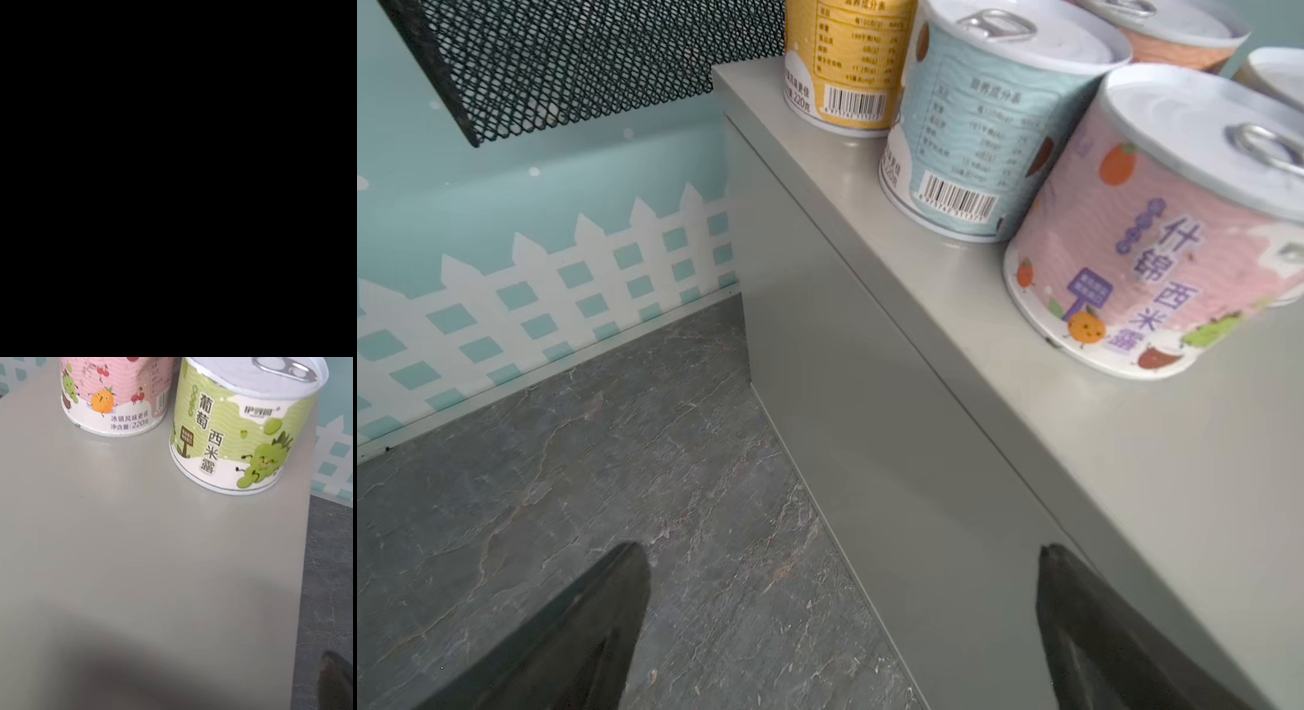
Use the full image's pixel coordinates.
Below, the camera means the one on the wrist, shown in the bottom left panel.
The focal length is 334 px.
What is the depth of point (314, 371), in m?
0.17
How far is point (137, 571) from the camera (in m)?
0.16
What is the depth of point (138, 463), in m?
0.20
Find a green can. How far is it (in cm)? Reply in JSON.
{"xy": [246, 408], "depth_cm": 15.5}
